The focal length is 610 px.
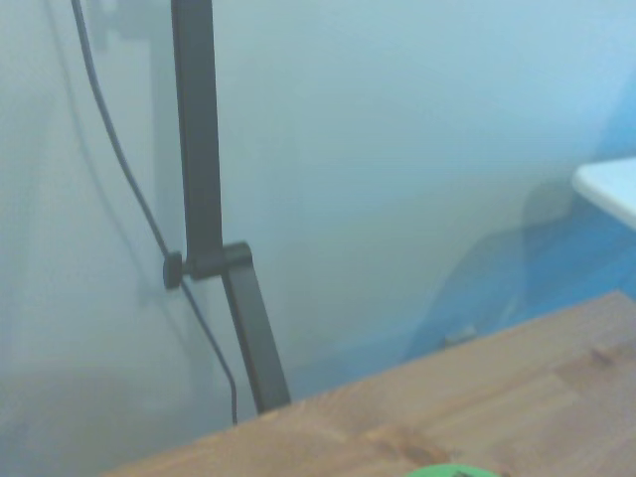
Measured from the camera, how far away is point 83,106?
52.9cm

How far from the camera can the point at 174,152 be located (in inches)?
23.07
